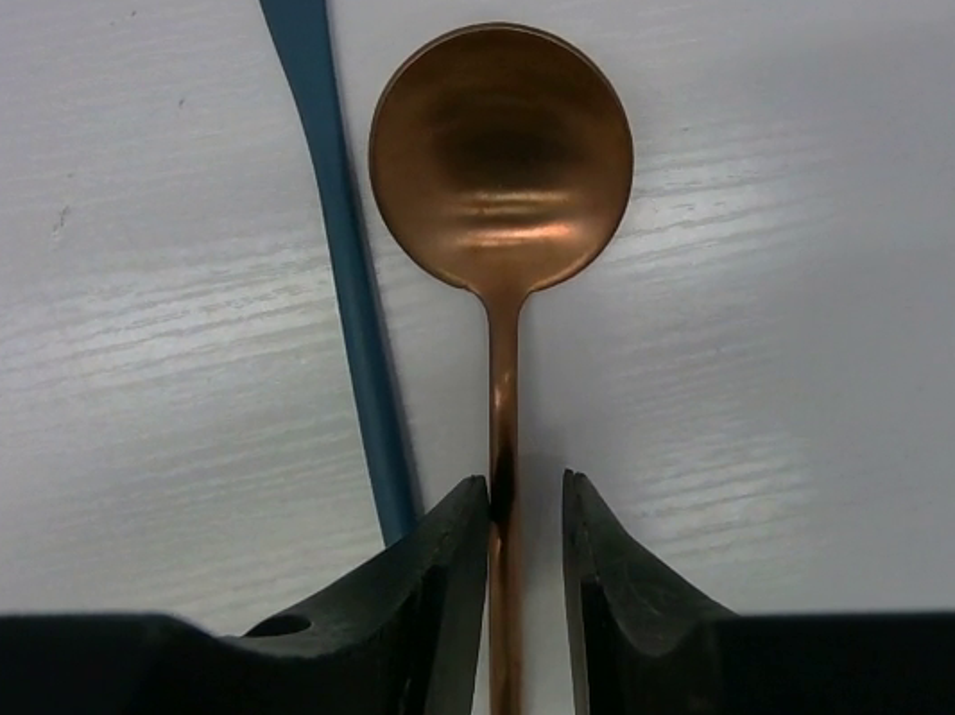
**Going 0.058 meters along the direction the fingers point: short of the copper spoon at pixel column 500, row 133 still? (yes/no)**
No

